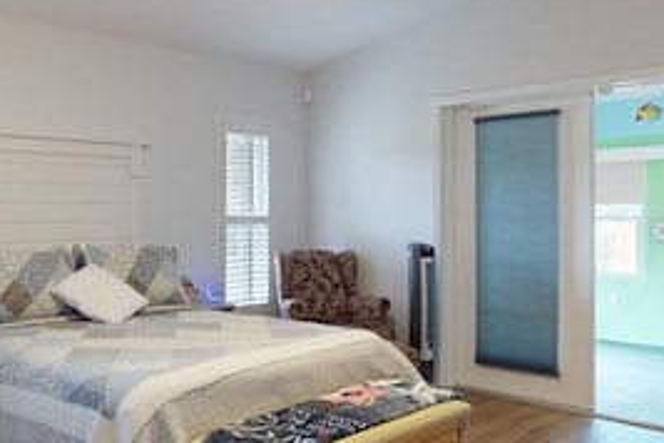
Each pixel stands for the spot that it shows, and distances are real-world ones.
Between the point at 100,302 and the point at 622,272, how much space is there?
5.66 meters

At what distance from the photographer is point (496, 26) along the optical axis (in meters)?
4.93

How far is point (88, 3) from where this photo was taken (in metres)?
4.09

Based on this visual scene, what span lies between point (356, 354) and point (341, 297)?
7.02 feet

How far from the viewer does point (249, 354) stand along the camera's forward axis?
9.30 feet

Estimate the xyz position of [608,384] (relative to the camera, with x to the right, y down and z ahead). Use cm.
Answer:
(206, 122, 570)

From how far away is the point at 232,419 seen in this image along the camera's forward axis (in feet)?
8.38

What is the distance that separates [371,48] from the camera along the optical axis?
559 cm

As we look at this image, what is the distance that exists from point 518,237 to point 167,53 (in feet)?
9.04

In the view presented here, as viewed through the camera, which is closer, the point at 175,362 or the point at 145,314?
the point at 175,362

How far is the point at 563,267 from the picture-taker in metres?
4.89

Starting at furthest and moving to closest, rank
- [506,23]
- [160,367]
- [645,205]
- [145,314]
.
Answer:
[645,205] → [506,23] → [145,314] → [160,367]

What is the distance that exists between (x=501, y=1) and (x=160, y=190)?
2.64 m

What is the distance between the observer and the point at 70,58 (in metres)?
4.40

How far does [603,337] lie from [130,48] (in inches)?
220

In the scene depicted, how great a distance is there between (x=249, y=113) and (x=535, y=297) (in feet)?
8.12

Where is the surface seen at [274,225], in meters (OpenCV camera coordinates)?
(-0.48, 0.02, 5.77)

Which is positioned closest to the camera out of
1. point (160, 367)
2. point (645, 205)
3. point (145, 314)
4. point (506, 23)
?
point (160, 367)

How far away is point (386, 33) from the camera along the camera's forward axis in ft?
17.7

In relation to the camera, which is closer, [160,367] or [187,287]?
[160,367]

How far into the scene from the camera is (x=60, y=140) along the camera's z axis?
171 inches

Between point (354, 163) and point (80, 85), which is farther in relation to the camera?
point (354, 163)

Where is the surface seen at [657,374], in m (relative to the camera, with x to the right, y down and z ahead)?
(2.57, 1.21, 6.06)
